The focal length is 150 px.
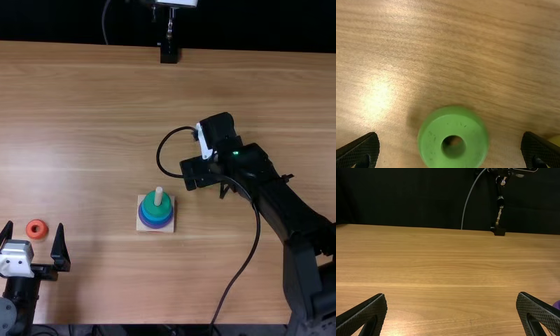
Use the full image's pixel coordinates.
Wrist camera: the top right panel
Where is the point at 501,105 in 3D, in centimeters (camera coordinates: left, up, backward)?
(-4.3, -1.8, -12.0)

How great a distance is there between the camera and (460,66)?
0.386 feet

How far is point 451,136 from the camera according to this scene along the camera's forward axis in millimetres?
118

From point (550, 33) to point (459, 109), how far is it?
0.092 meters

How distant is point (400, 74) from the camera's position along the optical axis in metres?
0.119

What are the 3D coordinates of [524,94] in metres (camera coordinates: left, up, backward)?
(-0.062, -0.009, -0.119)

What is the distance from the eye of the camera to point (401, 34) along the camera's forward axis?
11.6cm

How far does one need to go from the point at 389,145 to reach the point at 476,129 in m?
0.076

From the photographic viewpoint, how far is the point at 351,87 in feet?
0.396

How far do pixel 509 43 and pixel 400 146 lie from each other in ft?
0.401

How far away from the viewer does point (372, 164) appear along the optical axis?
8.8cm

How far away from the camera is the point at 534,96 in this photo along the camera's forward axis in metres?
0.119

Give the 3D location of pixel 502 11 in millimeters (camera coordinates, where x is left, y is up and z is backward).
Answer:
(-42, 56, -114)

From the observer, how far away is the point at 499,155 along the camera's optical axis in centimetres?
12.3

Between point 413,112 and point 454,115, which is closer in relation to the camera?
point 454,115

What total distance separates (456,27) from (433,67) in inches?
1.40

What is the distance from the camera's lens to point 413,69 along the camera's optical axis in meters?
0.119

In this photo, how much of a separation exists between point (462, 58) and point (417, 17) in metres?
0.047

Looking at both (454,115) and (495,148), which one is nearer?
(454,115)

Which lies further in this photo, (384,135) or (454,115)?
(384,135)

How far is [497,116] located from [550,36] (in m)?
0.075
